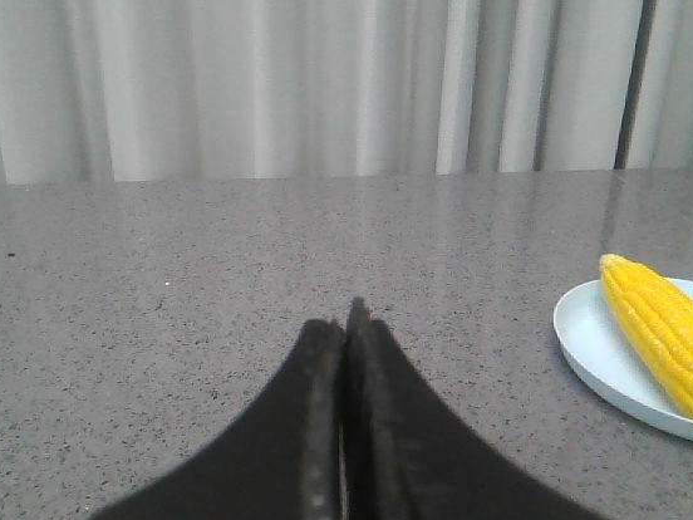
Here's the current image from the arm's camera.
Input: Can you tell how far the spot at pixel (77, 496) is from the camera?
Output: Its depth is about 32.3 cm.
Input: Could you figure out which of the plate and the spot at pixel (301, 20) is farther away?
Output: It would be the spot at pixel (301, 20).
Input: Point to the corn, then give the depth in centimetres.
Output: (679, 341), 37.9 cm
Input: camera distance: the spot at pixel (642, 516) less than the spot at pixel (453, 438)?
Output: no
